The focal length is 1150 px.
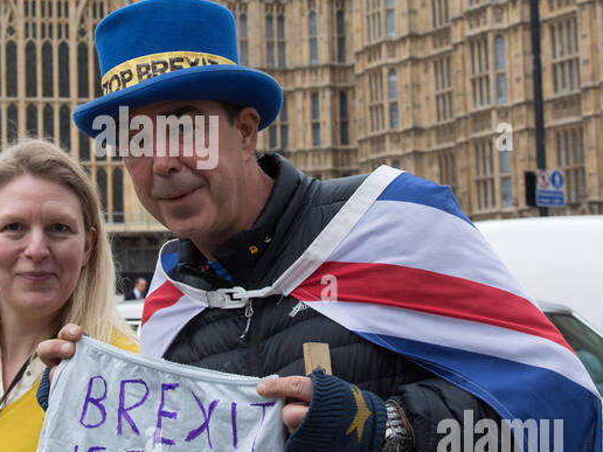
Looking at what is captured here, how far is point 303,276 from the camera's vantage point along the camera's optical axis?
2.13 meters

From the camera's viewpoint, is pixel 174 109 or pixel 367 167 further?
pixel 367 167

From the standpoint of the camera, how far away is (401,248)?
216cm

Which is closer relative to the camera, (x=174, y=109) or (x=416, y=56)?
(x=174, y=109)

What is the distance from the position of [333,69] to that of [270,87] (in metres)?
42.4

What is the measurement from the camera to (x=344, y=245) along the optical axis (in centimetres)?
215

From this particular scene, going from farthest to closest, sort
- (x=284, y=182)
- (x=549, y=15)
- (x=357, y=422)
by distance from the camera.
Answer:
(x=549, y=15) > (x=284, y=182) > (x=357, y=422)

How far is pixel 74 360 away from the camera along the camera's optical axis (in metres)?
2.15

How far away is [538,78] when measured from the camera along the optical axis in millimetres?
15617

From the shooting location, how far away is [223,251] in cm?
219

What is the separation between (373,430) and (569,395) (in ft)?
1.45

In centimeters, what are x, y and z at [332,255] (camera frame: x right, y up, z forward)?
(5, -5, 213)

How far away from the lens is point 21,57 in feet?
129

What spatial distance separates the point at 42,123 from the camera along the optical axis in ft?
130

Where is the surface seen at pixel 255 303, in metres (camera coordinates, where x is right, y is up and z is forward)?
(-0.09, -0.14, 2.16)

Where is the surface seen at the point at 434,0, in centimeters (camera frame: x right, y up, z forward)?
(439, 756, 3908)

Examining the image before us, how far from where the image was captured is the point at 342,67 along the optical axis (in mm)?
44367

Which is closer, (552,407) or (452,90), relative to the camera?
(552,407)

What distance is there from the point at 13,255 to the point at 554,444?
1184 mm

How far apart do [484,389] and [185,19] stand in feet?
2.92

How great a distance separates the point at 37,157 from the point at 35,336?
1.35 feet

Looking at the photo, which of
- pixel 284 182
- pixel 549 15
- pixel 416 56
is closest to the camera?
pixel 284 182

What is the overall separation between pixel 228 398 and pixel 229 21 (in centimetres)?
77
